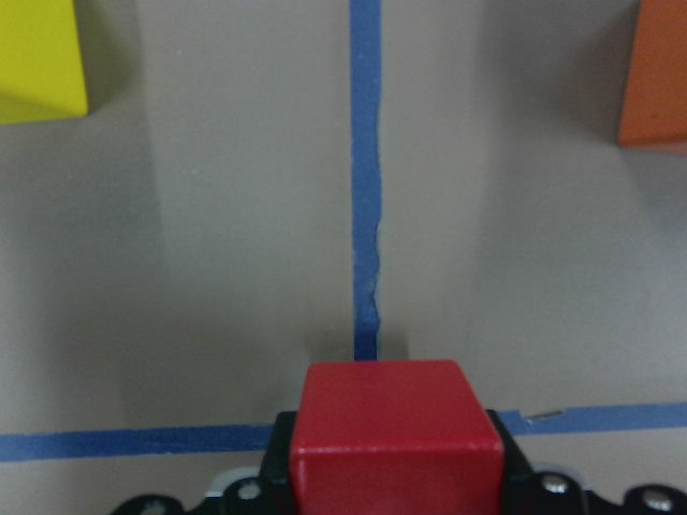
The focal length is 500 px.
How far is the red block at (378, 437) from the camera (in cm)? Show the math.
Physical size: about 5.0 cm
Endpoints: (293, 437), (498, 437)
Size in pixels = 498 - 293 = 205 px
Distance from the camera = focal length * physical size / size in pixels = 500 * 5.0 / 205 = 12.2 cm
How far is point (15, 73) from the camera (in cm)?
11.4
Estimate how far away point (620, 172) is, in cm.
16.5
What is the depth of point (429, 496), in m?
0.121
